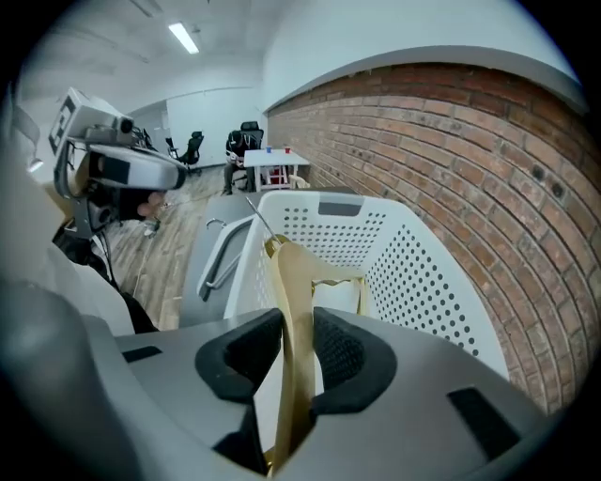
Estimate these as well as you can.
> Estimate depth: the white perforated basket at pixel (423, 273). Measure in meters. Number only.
0.173
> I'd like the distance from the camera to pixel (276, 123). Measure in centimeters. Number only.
222.6
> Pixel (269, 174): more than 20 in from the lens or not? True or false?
True.
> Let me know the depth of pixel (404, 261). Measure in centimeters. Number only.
21.8
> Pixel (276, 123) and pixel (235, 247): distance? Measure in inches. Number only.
112.2
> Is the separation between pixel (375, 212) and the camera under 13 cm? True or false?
False.
